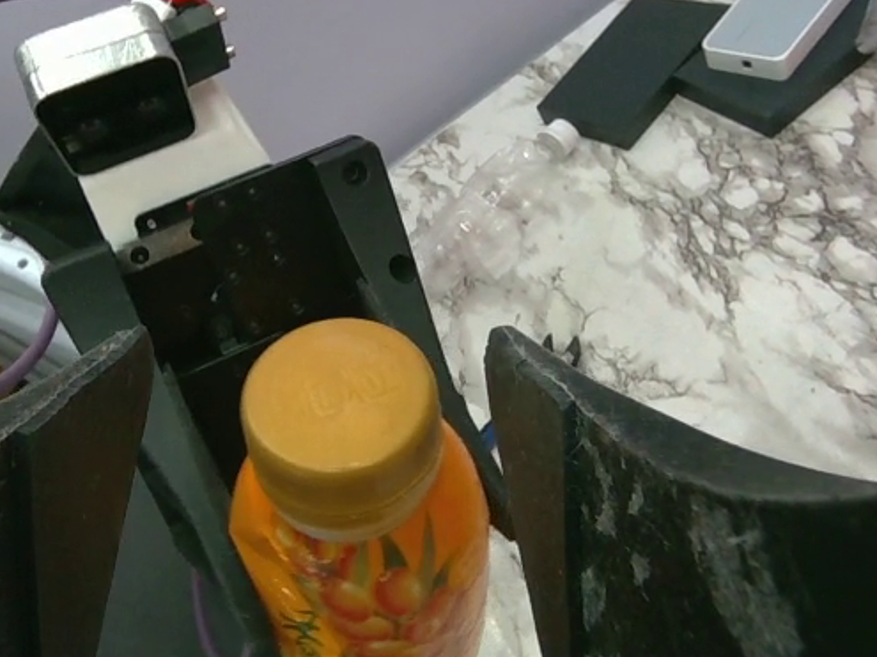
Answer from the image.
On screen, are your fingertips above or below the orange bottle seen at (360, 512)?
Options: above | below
above
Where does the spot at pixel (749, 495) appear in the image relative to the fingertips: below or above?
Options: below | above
below
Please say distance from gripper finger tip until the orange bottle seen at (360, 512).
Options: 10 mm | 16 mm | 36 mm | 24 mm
36 mm
